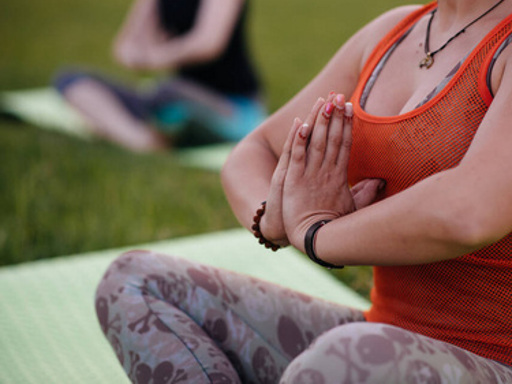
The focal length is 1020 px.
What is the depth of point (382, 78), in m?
1.246
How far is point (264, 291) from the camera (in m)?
1.313
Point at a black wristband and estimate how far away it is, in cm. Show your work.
Position in the image: (313, 248)
Opposite edges: (311, 224), (324, 267)
Size in the image = sqrt((324 - 311)**2 + (267 - 224)**2) = 45 px
Real size ~ 4.8 cm
Depth = focal length * real size / size in the image = 1020 * 4.8 / 45 = 108.8 cm
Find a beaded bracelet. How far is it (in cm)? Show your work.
Position in the image: (260, 232)
Opposite edges: (257, 211), (272, 250)
Size in the image = sqrt((272 - 257)**2 + (250 - 211)**2) = 42 px
Real size ~ 5.1 cm
Depth = focal length * real size / size in the image = 1020 * 5.1 / 42 = 123.9 cm
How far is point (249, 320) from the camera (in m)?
1.284
